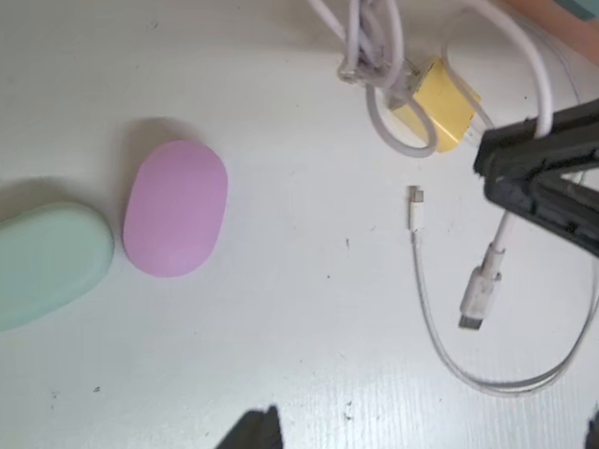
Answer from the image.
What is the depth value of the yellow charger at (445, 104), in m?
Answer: 0.308 meters
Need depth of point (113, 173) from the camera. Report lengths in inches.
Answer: 11.1 inches
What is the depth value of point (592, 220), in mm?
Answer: 158 millimeters
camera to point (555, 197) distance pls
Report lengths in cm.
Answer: 16.1 centimeters
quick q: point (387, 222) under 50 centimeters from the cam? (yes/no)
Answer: yes
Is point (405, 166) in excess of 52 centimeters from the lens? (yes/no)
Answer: no
